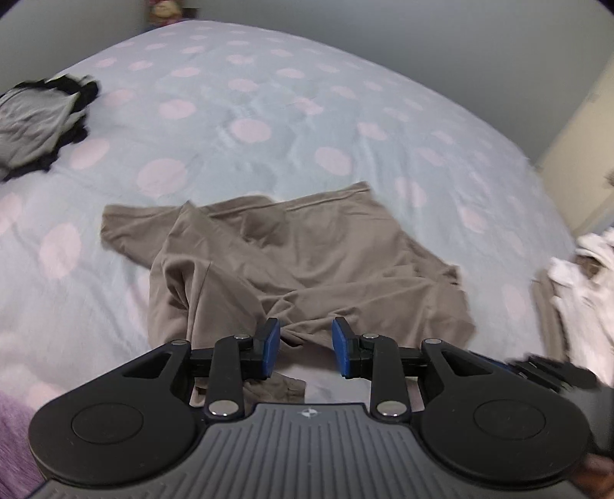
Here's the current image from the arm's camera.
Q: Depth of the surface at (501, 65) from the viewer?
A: Roughly 123.8 centimeters from the viewpoint.
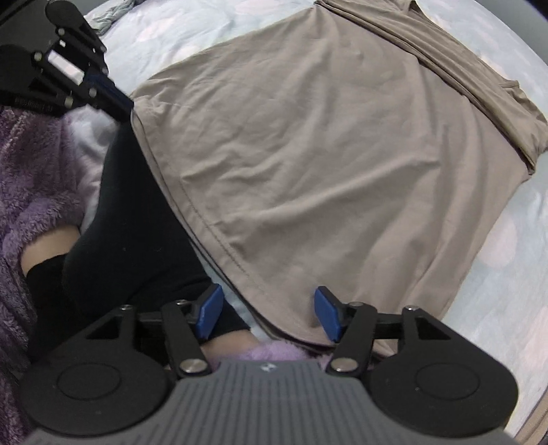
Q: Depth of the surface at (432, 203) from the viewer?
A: Roughly 17.8 centimeters from the viewpoint.
